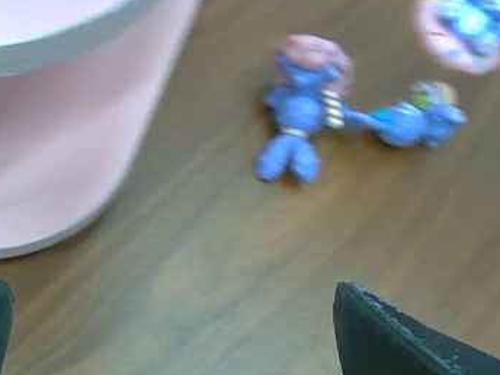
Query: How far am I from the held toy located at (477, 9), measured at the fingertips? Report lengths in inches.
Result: 11.5
